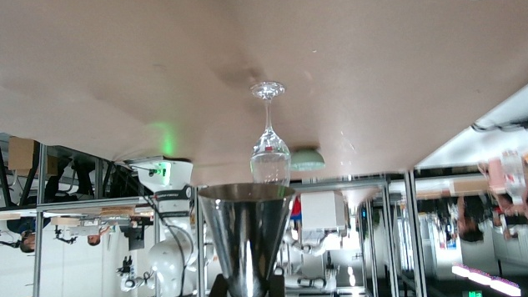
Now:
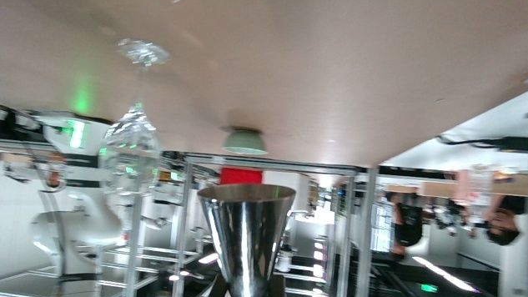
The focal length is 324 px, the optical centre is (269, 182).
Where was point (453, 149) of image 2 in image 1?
[482, 138]
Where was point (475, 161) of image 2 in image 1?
[503, 147]
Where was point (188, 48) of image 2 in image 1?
[301, 82]
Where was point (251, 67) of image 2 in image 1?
[339, 89]
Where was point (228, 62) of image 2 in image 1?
[324, 88]
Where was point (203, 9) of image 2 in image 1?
[327, 54]
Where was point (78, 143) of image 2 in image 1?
[168, 180]
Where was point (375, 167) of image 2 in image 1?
[412, 169]
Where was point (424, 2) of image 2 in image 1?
[472, 27]
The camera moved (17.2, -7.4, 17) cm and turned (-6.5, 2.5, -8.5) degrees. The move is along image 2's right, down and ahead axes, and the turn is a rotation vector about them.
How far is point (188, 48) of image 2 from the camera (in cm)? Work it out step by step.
In image 1: (301, 82)
Lens distortion: small
With the camera's turn undone = (301, 82) rotated by (6.5, -2.5, 8.5) degrees = (306, 46)
Shift in x = 306 - 188 = 118 px
Pixels from centre = 306 - 269 = 37 px
Depth = (focal length · move right - pixels from centre · move ahead) / shift = (324 · 17.2 - 37 · 17) / 118 = (5572.8 - 629) / 118 = 4943.8 / 118 = 41.9 cm
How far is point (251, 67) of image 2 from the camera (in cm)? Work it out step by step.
In image 1: (339, 89)
Lens distortion: small
With the camera's turn undone = (339, 89) rotated by (6.5, -2.5, 8.5) degrees = (343, 60)
Shift in x = 343 - 251 = 92 px
Pixels from centre = 343 - 269 = 74 px
Depth = (focal length · move right - pixels from centre · move ahead) / shift = (324 · 17.2 - 74 · 17) / 92 = (5572.8 - 1258) / 92 = 4314.8 / 92 = 46.9 cm
